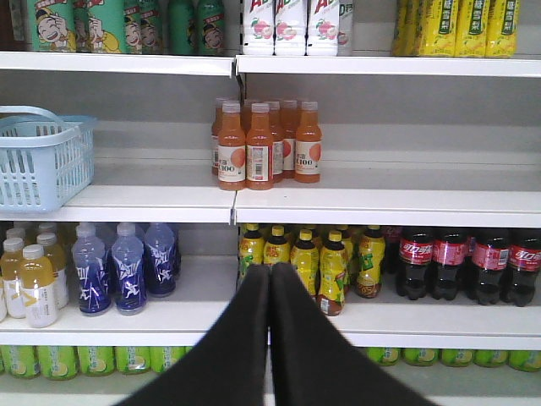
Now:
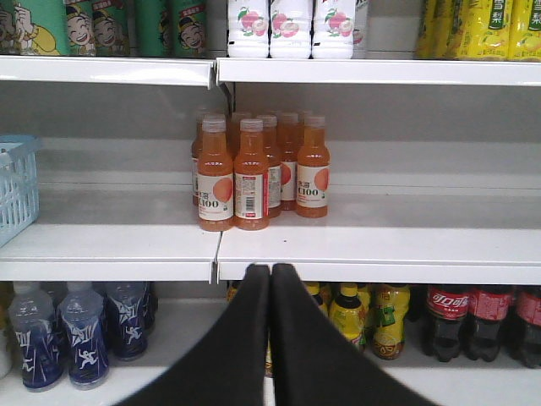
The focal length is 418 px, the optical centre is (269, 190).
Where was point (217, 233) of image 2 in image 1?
[233, 192]
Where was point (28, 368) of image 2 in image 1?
[85, 296]
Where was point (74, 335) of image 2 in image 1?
[122, 270]
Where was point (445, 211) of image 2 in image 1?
[415, 179]
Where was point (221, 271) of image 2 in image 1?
[237, 215]
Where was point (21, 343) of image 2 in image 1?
[81, 277]
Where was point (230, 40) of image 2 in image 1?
[244, 42]
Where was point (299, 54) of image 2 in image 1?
[297, 52]
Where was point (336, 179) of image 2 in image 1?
[326, 155]
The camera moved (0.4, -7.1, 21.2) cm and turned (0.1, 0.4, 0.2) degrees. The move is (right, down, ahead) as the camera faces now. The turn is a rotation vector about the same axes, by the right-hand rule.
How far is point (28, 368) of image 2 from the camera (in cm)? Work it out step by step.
Match in image 1: (85, 296)
Lens distortion: small
With the camera's turn undone = (85, 296) rotated by (-0.1, -0.4, -0.2) degrees = (82, 298)
Disparity in y = 298 - 368 = -70 px
Pixels from centre = 298 - 190 = 108 px
Depth = (focal length × move down - pixels from centre × move ahead) / disparity = (418 × (-7.1) - 108 × 21.2) / (-70) = (-2967.8 - 2289.6) / (-70) = -5257.4 / (-70) = 75.1 cm
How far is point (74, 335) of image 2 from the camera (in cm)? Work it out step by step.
Match in image 1: (122, 270)
Lens distortion: small
With the camera's turn undone = (122, 270) rotated by (-0.1, -0.4, -0.2) degrees = (119, 271)
Disparity in y = 271 - 335 = -64 px
Pixels from centre = 271 - 190 = 81 px
Depth = (focal length × move down - pixels from centre × move ahead) / disparity = (418 × (-7.1) - 81 × 21.2) / (-64) = (-2967.8 - 1717.2) / (-64) = -4685 / (-64) = 73.2 cm
